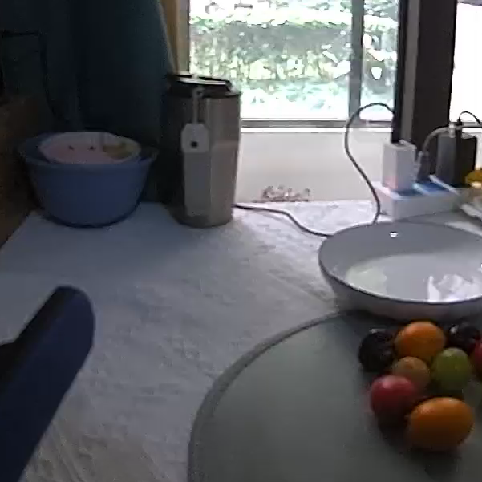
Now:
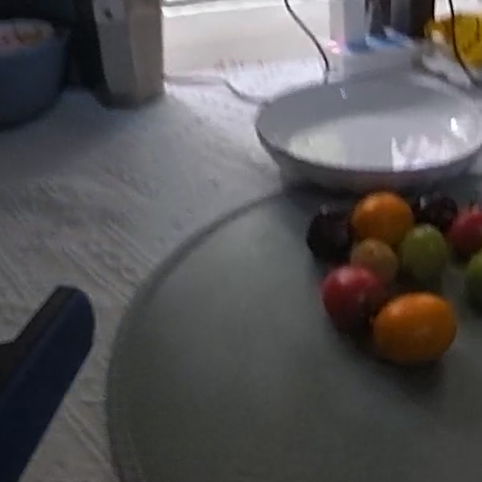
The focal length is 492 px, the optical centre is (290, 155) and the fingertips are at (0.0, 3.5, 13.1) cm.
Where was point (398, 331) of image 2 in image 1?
[427, 424]
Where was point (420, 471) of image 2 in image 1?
out of view
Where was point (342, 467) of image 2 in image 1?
out of view
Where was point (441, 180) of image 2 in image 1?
[469, 312]
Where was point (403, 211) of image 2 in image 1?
[437, 336]
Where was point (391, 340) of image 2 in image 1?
[421, 430]
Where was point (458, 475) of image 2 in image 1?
out of view
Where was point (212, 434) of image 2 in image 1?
out of view
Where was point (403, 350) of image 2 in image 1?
[430, 438]
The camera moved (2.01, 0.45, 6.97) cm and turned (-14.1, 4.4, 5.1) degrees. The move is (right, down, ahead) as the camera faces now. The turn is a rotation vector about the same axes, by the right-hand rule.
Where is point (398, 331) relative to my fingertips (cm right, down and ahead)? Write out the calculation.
Same point in image 1: (427, 424)
Lens distortion: too large to triangulate
Depth by eye ~ 19.2 cm
Right of the camera ~ 4.5 cm
Down from the camera ~ 7.3 cm
Offset = (right, down, depth) - fingertips = (4.5, 7.3, 19.2) - (0.0, 3.5, 13.1) = (4.5, 3.8, 6.1) cm
Would the fingertips close on that exact spot? no
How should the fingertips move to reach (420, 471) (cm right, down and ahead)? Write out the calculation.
Same point in image 1: out of view, so can't triangulate
Depth by eye ~ 15.6 cm
Right of the camera ~ 5.0 cm
Down from the camera ~ 12.2 cm
Offset = (right, down, depth) - fingertips = (5.0, 12.2, 15.6) - (0.0, 3.5, 13.1) = (5.0, 8.7, 2.5) cm
Would the fingertips close on that exact spot? no
